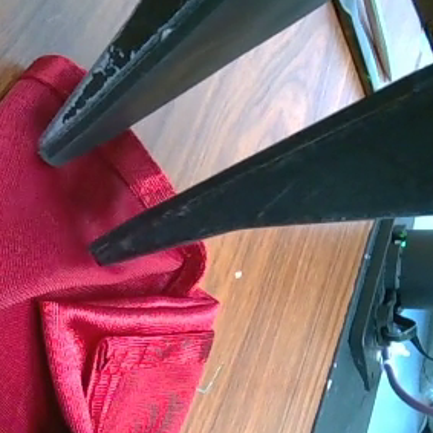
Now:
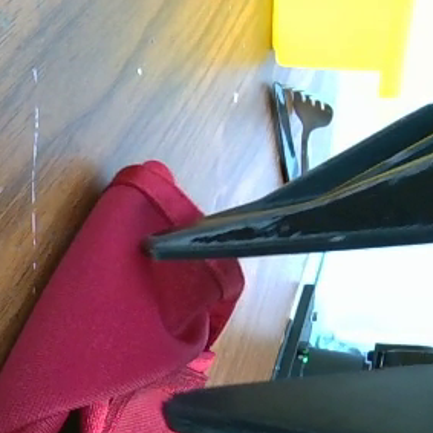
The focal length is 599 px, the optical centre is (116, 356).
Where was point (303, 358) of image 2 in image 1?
[401, 243]
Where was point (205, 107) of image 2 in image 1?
out of view
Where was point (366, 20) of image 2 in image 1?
out of view
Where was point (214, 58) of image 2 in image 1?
out of view
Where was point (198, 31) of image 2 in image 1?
out of view
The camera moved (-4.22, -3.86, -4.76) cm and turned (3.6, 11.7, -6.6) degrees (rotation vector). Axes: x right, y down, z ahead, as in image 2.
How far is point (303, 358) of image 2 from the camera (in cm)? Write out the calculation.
Same point in image 1: (401, 243)
Lens distortion: small
With the camera's turn undone = (401, 243) rotated by (-3.6, -11.7, 6.6) degrees = (269, 312)
Parallax in y = 312 - 358 = -46 px
Pixels from centre = 312 - 356 = -44 px
Depth = (focal length * move down - pixels from centre * move ahead) / parallax = (599 * (-3.86) - (-44) * (-4.76)) / (-46) = (-2312.14 - 209.44) / (-46) = -2521.58 / (-46) = 54.8 cm
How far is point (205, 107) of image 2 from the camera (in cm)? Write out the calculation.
Same point in image 1: out of view, so can't triangulate
Depth ~ 21.5 cm
